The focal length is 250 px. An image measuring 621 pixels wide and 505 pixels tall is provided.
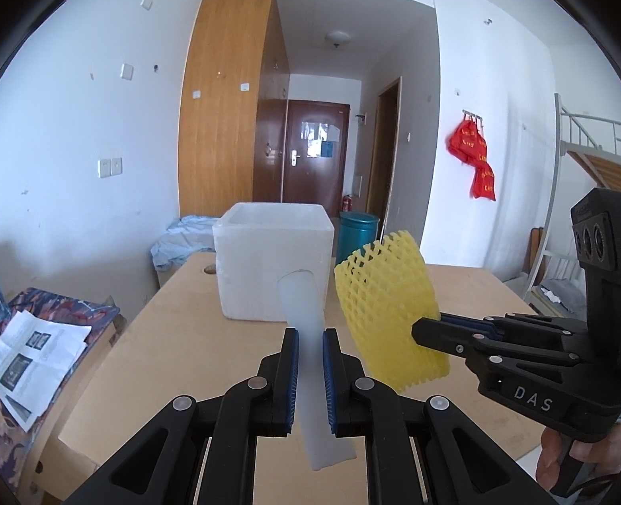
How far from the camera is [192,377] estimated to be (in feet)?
0.86

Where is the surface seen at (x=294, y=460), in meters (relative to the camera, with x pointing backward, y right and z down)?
(-0.176, -0.015, 0.202)

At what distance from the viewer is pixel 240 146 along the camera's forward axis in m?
1.55

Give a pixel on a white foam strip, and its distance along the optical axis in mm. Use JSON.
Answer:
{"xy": [301, 302], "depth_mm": 128}

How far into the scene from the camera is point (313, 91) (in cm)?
352.2

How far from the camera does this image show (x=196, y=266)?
56.4cm

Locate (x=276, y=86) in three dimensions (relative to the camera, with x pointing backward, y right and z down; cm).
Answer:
(-213.9, -35.5, -176.4)

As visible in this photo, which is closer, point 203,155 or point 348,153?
point 203,155

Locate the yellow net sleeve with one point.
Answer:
(391, 314)

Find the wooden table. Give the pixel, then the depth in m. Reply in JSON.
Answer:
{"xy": [180, 353], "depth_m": 0.296}

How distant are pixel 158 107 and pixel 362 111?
127.18 inches

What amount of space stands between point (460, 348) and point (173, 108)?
1.91m

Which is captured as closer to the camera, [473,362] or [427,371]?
[473,362]

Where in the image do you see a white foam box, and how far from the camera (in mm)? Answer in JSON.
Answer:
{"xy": [274, 270], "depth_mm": 354}

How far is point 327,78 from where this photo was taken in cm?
343.8

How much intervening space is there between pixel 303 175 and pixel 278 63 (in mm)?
2182

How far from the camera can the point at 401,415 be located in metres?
0.06

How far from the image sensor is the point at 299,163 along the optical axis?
3.98m

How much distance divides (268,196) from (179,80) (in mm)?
1485

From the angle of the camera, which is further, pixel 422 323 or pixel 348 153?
pixel 348 153

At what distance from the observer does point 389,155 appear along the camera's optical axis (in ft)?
9.27
